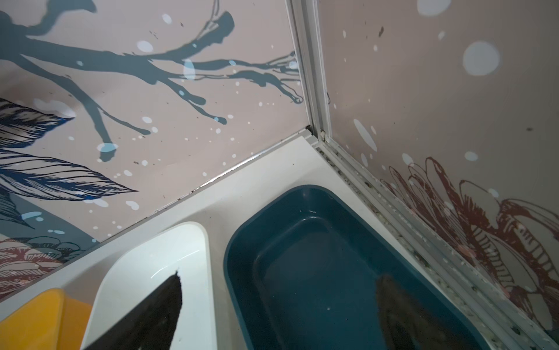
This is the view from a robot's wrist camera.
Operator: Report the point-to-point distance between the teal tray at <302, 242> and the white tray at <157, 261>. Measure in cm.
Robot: around 23.3 cm
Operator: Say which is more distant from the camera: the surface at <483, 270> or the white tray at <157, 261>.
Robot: the white tray at <157, 261>
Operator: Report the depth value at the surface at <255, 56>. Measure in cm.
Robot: around 36.0 cm
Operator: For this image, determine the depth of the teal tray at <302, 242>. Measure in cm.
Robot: around 29.8 cm
